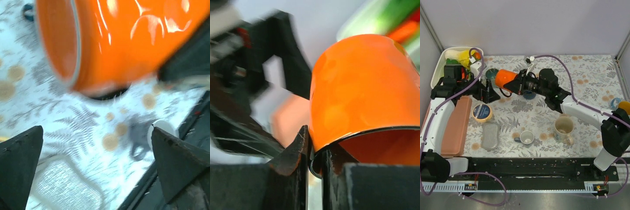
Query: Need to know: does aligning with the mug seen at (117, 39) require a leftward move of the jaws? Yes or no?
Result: no
